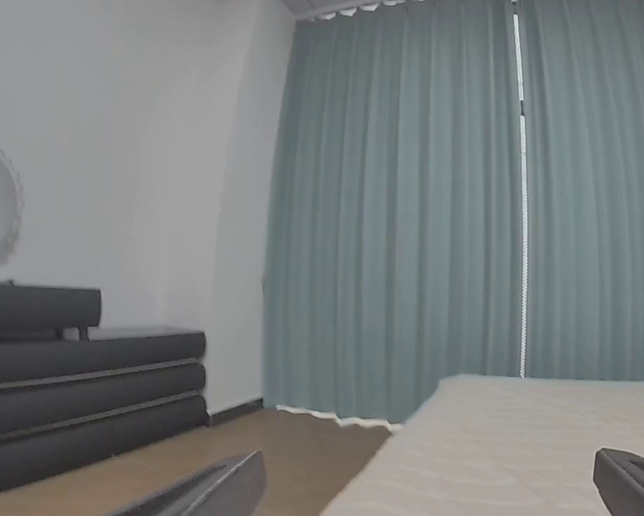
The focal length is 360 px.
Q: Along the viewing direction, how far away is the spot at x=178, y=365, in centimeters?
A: Approx. 196.7 cm.
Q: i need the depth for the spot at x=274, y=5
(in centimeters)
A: Approx. 247.9 cm.
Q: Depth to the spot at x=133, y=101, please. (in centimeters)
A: Approx. 204.7 cm.
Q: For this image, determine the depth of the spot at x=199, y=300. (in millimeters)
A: Approx. 2153 mm.
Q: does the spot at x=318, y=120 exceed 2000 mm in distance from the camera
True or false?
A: True.
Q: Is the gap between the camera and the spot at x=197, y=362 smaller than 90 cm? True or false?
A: False.
